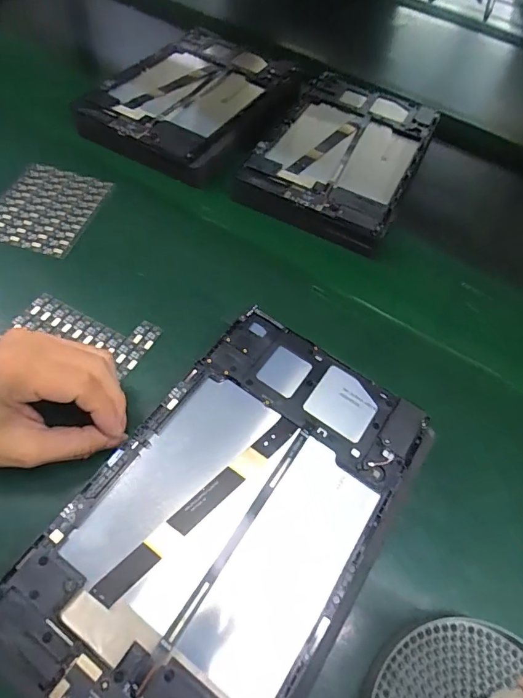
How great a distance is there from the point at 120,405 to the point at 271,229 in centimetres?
22.0

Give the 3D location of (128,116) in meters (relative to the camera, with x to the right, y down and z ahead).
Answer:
(-0.136, -0.238, 0.437)

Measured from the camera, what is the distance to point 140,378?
30.9cm

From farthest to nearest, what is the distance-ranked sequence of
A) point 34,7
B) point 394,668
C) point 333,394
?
point 34,7, point 333,394, point 394,668

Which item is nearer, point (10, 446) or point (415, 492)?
point (10, 446)

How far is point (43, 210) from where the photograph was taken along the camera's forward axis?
14.81 inches

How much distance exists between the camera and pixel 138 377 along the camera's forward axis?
1.011 feet

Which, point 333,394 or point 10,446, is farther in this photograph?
point 333,394

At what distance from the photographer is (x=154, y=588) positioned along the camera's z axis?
0.740 feet

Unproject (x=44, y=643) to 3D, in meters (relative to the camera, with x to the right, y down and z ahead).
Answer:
(-0.105, 0.143, 0.207)

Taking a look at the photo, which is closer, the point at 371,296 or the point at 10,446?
the point at 10,446

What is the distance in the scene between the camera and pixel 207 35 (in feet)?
1.766

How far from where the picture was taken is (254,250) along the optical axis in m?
0.389

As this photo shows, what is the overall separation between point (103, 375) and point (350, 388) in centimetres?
16.0

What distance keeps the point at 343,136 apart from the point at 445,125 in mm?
158

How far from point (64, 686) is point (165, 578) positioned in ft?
0.198

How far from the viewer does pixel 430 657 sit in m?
0.232

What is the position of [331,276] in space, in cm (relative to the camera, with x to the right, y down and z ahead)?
(6.1, -6.3, 37.1)

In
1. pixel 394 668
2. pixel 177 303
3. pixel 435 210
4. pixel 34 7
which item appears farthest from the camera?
pixel 34 7

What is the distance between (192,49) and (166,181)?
0.756 ft

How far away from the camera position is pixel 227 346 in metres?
0.297

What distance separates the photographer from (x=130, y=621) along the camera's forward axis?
8.53 inches

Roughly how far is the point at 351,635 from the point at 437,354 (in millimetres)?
202
